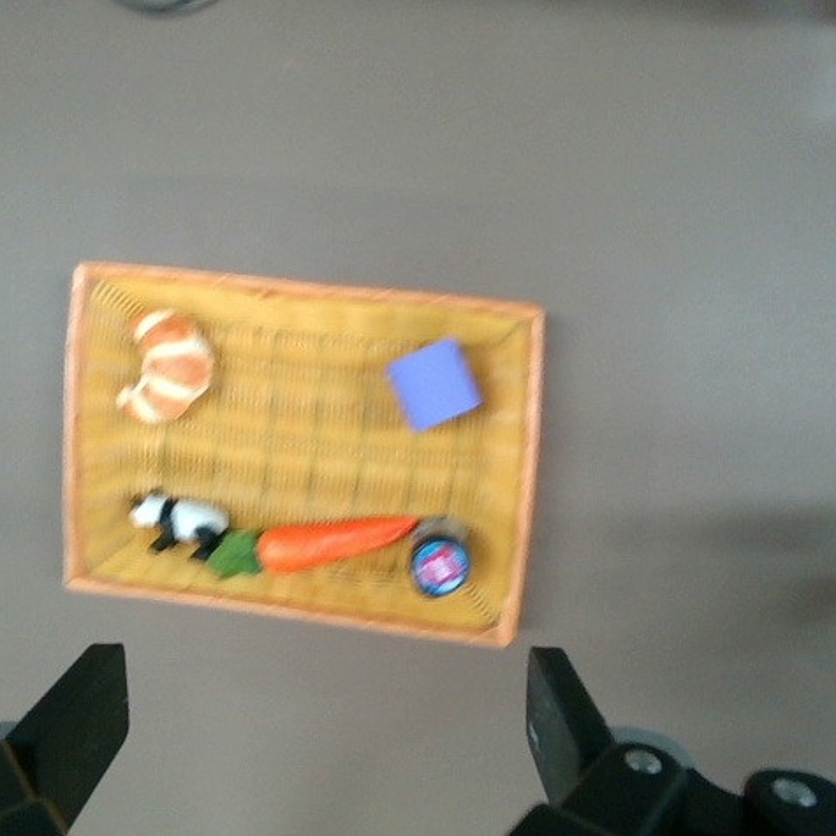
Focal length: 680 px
<question>If you kept only the pixel columns with index above width / 2, would the croissant still be visible? Return JSON.</question>
<answer>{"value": "no"}</answer>
<question>If a grasp were aimed at the exact centre of this view, on which side of the gripper would the croissant be, right or left? Return JSON.</question>
<answer>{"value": "left"}</answer>
